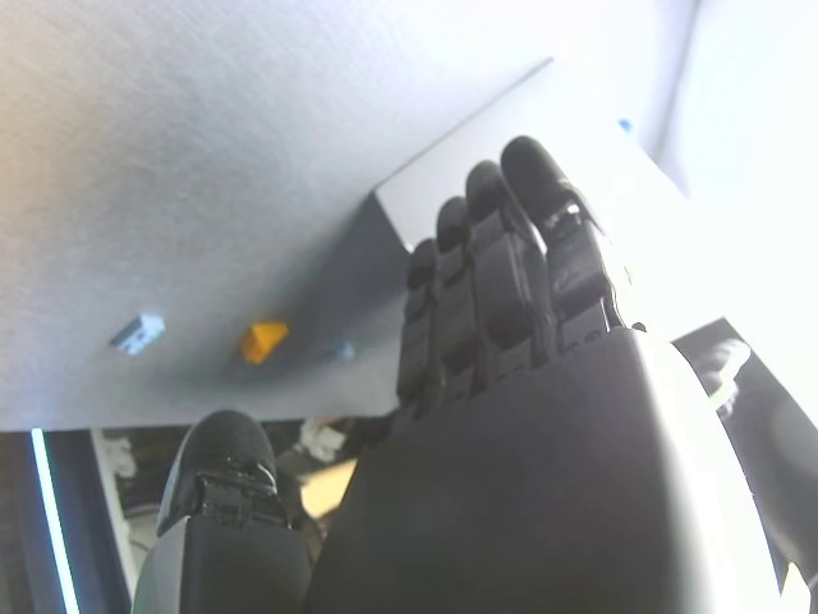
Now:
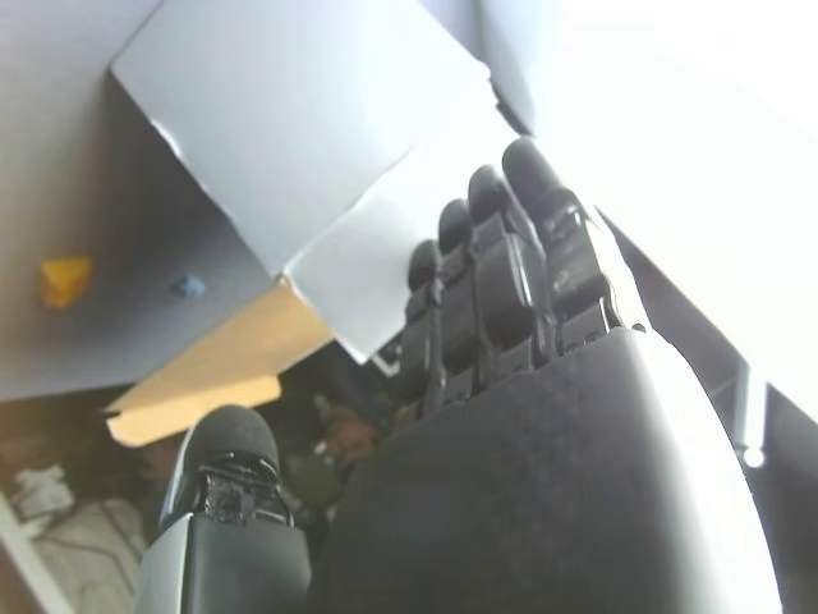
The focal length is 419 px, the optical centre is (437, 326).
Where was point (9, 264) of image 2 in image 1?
[232, 324]
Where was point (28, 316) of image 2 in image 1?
[223, 364]
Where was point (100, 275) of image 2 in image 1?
[288, 337]
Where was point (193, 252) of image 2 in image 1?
[360, 325]
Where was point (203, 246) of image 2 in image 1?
[370, 320]
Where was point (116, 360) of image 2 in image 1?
[263, 402]
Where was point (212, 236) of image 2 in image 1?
[382, 311]
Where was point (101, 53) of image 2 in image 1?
[373, 181]
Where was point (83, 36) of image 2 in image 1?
[366, 168]
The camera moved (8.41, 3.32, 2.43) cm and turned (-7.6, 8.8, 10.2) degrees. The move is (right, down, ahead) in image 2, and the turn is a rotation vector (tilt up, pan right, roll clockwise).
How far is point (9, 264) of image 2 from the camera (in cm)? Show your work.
Match in image 1: (232, 324)
Lens distortion: too large to triangulate
Depth by eye ≈ 29.2 cm
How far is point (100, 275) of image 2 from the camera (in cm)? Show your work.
Match in image 1: (288, 337)
Lens distortion: small
Corrected for the turn = (288, 337) rotated by (7.6, -8.8, -10.2) degrees = (210, 314)
Parallax in x = 210 - 100 = 110 px
Pixels from centre = 210 - 437 = -227 px
Depth = (focal length · move right - pixels from centre · move ahead) / parallax = (419 · 8.41 - (-227) · 2.43) / 110 = (3523.79 - (-551.61)) / 110 = 4075.4 / 110 = 37.0 cm
